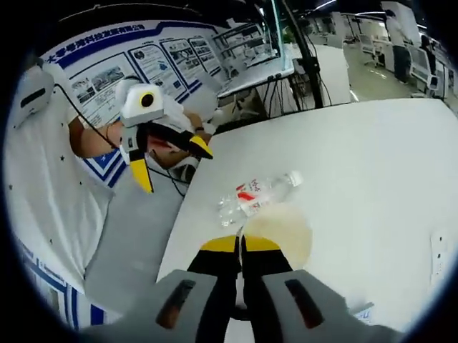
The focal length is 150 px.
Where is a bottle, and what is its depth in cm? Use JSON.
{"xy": [239, 205], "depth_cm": 25.2}
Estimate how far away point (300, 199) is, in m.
0.259
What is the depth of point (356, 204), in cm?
19.4
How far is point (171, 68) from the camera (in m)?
1.965
